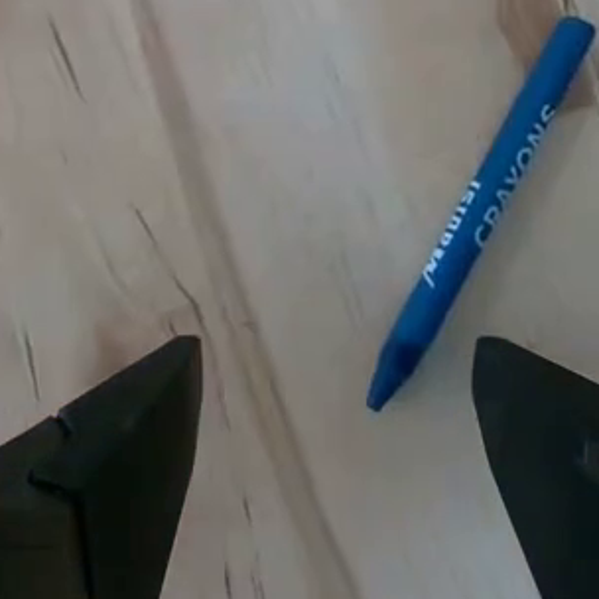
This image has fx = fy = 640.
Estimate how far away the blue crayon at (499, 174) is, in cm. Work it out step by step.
True size: about 8.8 cm
Edges: (372, 409), (584, 19)
Apparent size = sqrt((584 - 372)^2 + (409 - 19)^2) = 444 px
Distance from the camera = focal length * true size / apparent size = 640 * 8.8 / 444 = 12.7 cm
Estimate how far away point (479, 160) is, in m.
0.132
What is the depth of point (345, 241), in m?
0.133
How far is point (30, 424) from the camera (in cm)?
13.6
